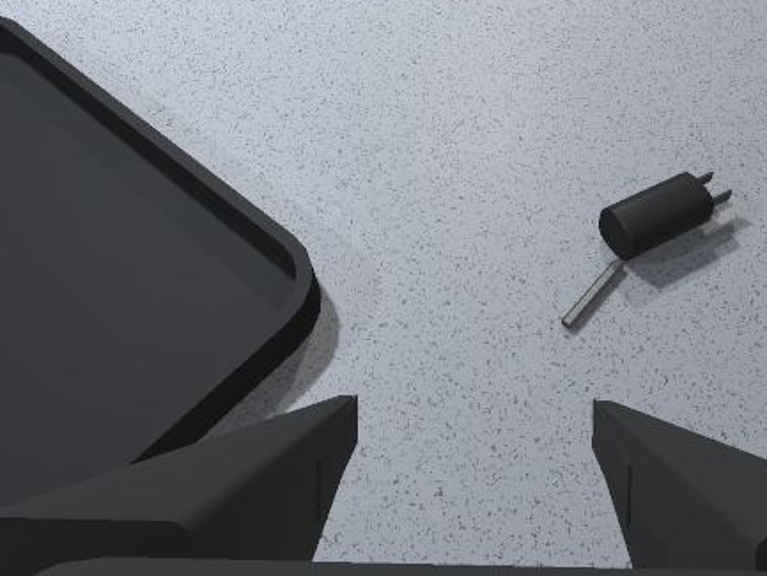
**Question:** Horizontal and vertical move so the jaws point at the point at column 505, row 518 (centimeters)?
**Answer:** right 1.0 cm and down 6.0 cm

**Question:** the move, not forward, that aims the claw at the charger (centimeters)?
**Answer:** right 7.8 cm and up 4.2 cm

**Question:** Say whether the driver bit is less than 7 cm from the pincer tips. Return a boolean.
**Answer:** false

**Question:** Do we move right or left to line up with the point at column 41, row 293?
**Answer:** left

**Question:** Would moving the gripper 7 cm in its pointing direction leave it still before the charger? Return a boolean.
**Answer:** true

